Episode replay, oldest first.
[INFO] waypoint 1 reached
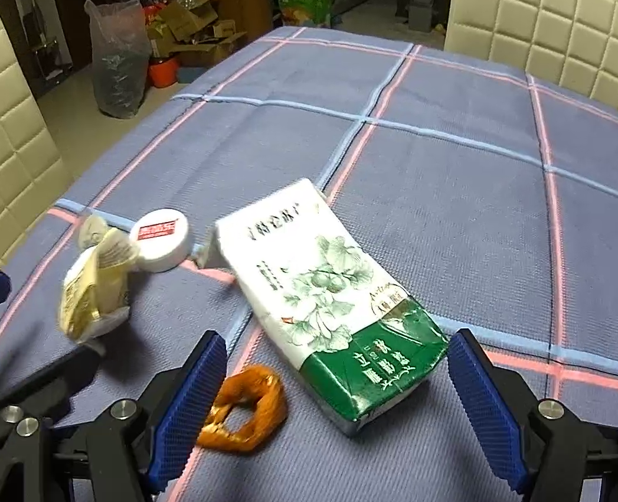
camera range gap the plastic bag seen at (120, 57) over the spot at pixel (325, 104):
54.0 inches
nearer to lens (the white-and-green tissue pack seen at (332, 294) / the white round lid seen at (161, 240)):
the white-and-green tissue pack
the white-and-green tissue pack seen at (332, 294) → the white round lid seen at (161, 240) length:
4.3 inches
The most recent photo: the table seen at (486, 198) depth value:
8.4 inches
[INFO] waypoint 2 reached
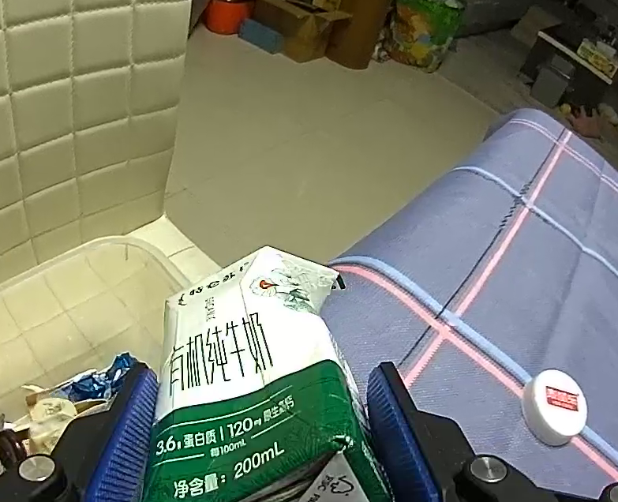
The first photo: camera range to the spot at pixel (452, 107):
11.3 inches
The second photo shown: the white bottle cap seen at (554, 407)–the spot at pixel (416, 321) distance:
3.4 inches
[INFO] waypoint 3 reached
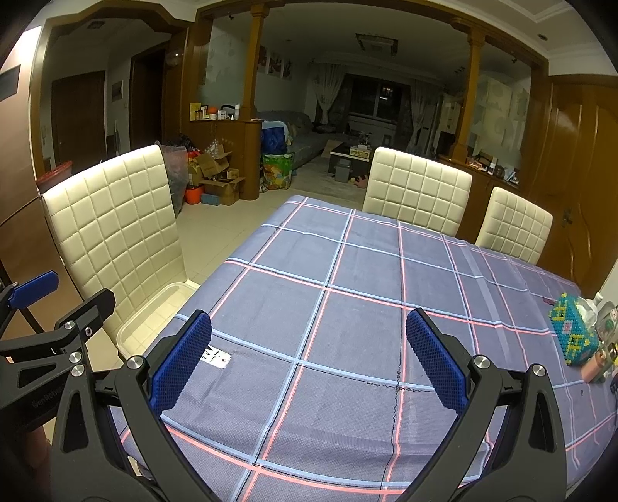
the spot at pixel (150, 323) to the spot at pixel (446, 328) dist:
32.0 inches
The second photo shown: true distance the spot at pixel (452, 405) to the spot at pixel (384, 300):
2.5 inches
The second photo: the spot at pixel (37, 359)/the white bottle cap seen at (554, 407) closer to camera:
the white bottle cap seen at (554, 407)
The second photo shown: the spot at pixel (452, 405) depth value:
8.3 inches
